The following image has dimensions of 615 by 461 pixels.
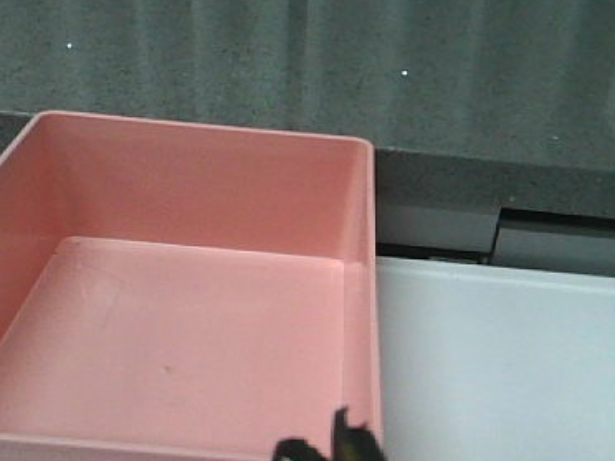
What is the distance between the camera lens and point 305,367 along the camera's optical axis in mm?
515

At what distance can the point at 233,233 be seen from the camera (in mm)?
619

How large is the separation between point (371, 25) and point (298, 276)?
1.181 feet

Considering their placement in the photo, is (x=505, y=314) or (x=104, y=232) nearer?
(x=505, y=314)

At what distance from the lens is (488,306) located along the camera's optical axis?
1.954 ft

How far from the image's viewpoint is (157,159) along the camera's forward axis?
0.589m

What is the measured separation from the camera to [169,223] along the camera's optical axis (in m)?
0.617

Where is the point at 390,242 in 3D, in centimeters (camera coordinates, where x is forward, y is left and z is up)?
(65.4, -6.7, -0.9)

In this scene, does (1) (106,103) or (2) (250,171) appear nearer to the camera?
(2) (250,171)

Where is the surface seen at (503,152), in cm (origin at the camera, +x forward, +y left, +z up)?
(60.7, -14.5, 5.7)

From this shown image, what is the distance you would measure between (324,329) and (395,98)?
0.766 ft

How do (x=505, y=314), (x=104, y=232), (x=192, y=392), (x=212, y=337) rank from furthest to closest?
(x=104, y=232), (x=505, y=314), (x=212, y=337), (x=192, y=392)

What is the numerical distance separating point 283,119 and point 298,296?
0.143 metres

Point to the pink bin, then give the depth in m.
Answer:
(136,327), 0.535 m

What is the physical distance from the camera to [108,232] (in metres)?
0.624

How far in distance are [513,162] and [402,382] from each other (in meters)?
0.189

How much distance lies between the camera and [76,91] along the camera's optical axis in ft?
2.119

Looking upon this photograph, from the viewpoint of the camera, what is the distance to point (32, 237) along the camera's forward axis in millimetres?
562
